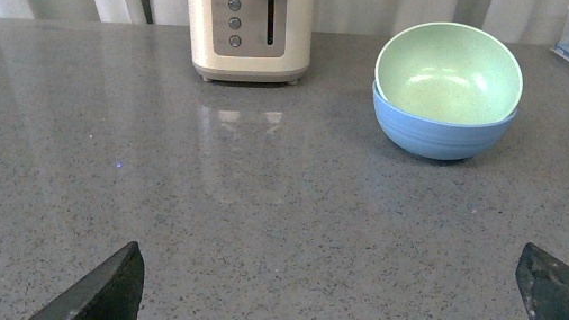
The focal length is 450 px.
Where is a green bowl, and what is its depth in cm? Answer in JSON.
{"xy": [443, 72], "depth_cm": 47.2}
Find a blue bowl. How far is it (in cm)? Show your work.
Location: (425, 138)
Opposite edges: (376, 116), (498, 138)
Size in pixels = sqrt((498 - 376)^2 + (138 - 116)^2) = 124 px
Actual size: about 11.0 cm
Distance from the camera = focal length * actual size / size in pixels = 450 * 11.0 / 124 = 39.9 cm
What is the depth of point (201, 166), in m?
0.411
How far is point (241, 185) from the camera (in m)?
0.387
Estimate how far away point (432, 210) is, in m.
0.368
